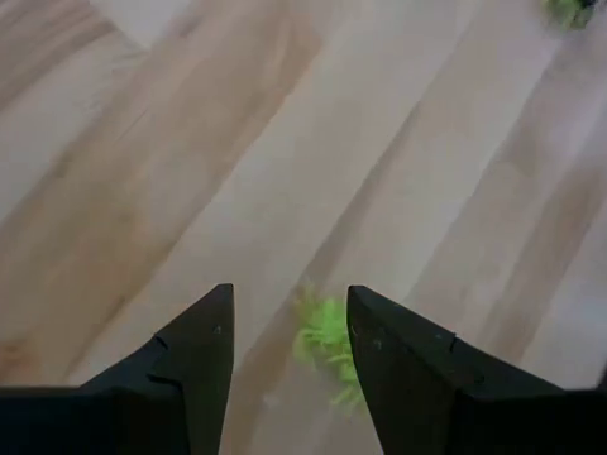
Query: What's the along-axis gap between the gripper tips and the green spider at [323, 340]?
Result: Around 3.5cm to go.
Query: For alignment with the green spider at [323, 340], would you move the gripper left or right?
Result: From what I can see, right.
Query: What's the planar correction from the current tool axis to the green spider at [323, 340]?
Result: Shift 1.5cm to the right and 3.6cm down.
